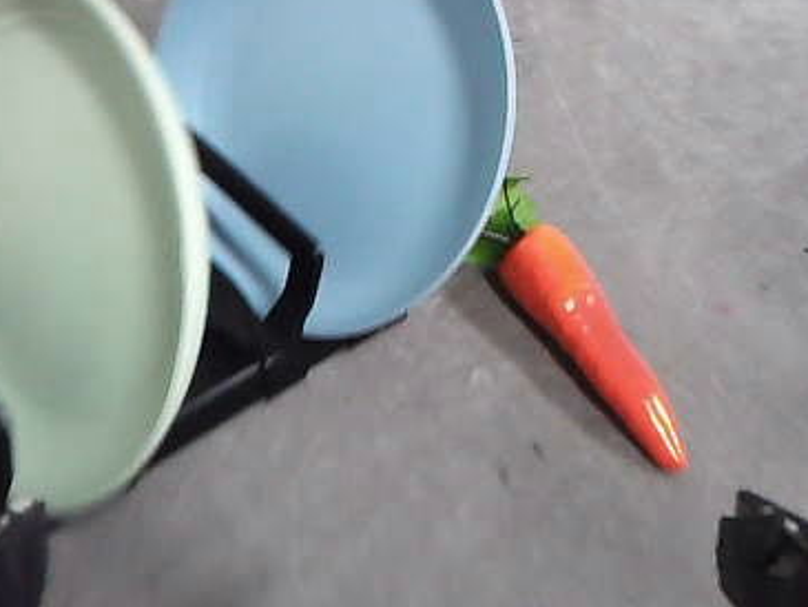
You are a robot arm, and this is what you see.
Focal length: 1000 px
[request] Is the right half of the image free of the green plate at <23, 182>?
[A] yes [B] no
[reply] [A]
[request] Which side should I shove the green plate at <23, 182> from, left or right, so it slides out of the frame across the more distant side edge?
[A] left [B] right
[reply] [A]
